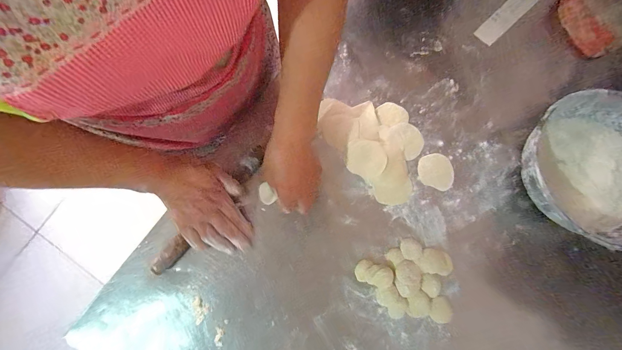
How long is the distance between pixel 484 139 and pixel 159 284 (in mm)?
587

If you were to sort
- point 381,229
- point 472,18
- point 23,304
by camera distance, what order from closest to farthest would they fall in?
point 381,229
point 472,18
point 23,304

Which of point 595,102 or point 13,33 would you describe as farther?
point 595,102

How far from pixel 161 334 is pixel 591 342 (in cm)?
69.4

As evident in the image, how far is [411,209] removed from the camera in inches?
18.40

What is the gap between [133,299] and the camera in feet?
1.468

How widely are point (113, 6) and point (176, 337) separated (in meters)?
0.446

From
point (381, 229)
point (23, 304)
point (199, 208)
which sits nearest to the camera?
point (199, 208)

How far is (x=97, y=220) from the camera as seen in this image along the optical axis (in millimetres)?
1439

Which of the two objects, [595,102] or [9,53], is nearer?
[9,53]

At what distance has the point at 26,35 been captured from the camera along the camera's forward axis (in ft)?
0.509

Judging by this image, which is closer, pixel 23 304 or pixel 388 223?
pixel 388 223

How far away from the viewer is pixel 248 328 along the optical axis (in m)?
0.436

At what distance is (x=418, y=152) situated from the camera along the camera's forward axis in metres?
0.484

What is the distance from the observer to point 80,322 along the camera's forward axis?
1.431 ft

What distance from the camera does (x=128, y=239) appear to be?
1.456m

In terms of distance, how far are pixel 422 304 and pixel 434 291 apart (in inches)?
1.03

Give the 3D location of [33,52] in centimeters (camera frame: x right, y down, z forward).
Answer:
(-15.9, -7.0, 16.2)

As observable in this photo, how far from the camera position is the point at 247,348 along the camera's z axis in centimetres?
43.0

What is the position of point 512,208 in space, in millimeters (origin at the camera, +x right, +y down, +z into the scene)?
(329, 55, 463)

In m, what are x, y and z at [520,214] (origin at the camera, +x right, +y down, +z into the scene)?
(0.341, 0.065, 0.462)

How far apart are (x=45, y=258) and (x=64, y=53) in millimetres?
2052

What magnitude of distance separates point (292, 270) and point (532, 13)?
0.666m
